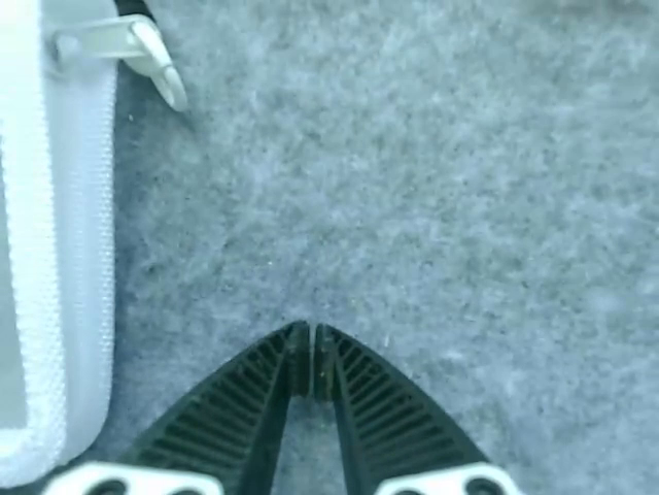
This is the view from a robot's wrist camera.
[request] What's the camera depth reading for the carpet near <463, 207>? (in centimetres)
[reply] ~12.4 cm
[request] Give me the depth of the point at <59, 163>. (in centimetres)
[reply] ~10.0 cm
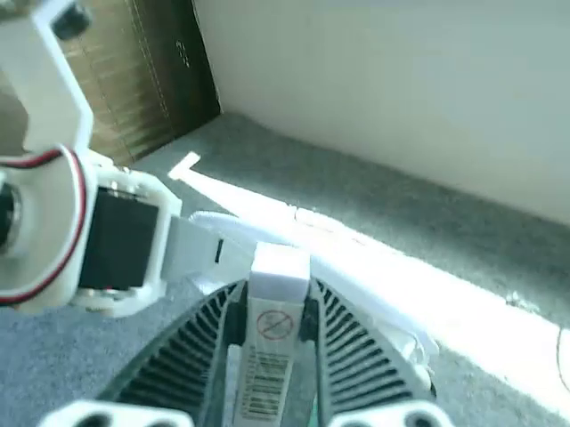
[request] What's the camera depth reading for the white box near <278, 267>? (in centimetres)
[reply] ~11.6 cm
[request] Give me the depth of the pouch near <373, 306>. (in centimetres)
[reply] ~19.5 cm
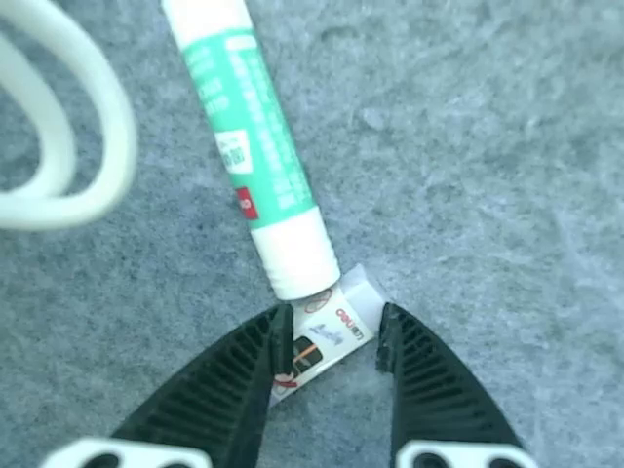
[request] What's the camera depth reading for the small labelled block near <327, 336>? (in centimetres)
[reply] ~13.2 cm
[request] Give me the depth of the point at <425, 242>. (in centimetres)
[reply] ~12.8 cm
